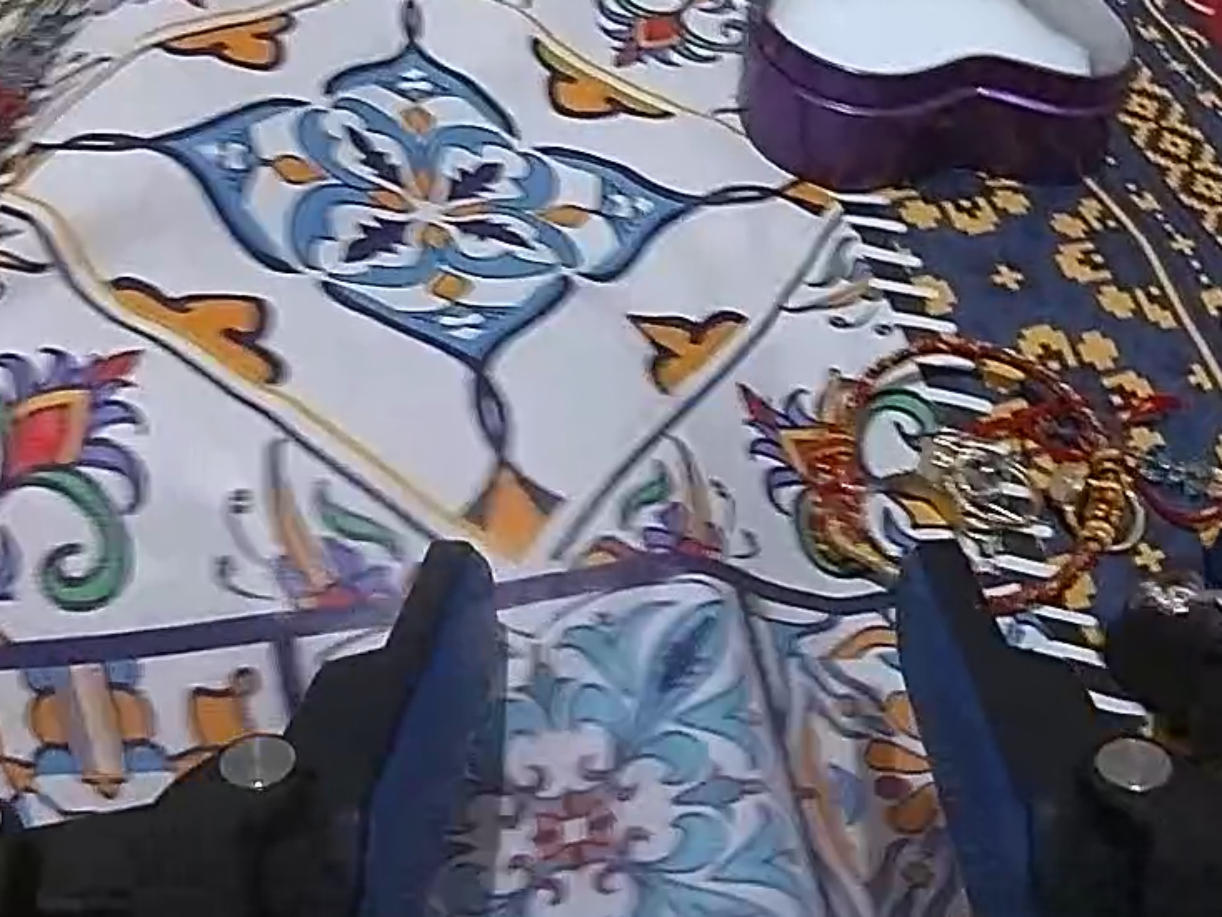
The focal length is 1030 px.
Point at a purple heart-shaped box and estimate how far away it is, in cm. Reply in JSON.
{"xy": [839, 125], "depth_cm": 23.4}
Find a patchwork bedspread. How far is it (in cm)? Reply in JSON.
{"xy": [245, 187], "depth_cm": 18.7}
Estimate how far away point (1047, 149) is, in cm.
24.5
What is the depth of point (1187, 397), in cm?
21.1
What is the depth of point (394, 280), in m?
0.190
